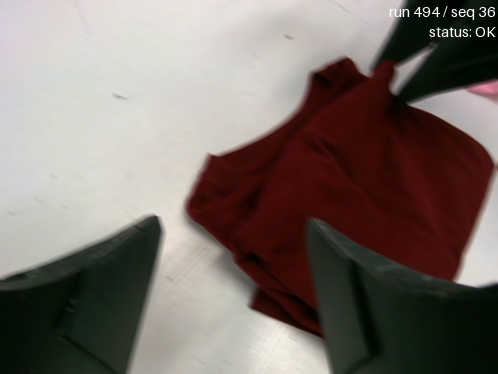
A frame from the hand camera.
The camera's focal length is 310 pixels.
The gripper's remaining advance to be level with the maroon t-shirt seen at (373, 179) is 103 millimetres.
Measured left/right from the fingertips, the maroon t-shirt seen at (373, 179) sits 124 millimetres right.
